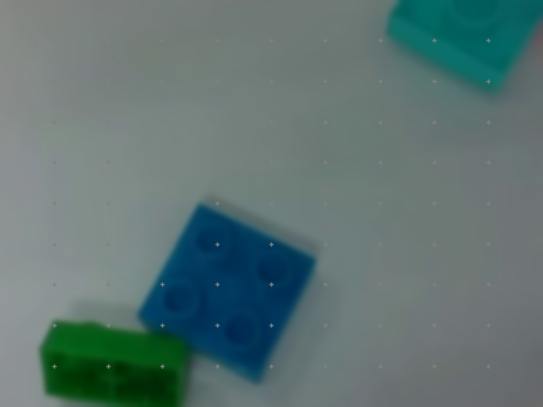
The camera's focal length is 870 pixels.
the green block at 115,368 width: 2 cm
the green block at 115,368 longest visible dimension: 3 cm
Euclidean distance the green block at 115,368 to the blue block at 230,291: 3 cm
